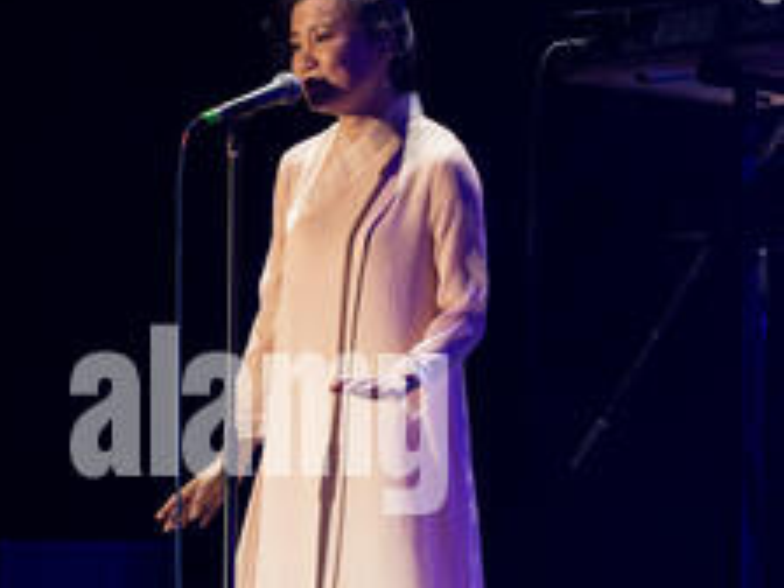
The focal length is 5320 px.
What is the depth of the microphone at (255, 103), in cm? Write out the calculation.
Edges: (196, 127), (298, 80)
True span across the line of sight ≈ 16.1 cm
Span in pixels = √((298 - 196)² + (127 - 80)²) = 112 px
Depth = focal length · true span / span in pixels = 5320 · 16.1 / 112 = 764.8 cm
